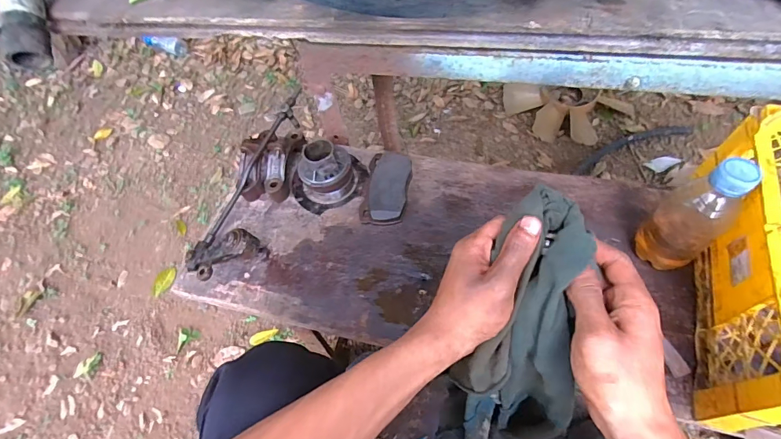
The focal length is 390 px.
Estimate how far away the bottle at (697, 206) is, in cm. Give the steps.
Edge pixels: (643, 260), (753, 160)
Physical span ≈ 15.5 cm
Span in pixels = sqrt((753 - 643)^2 + (260 - 160)^2) = 149 px
Depth = focal length * physical span / span in pixels = 390 * 15.5 / 149 = 40.6 cm
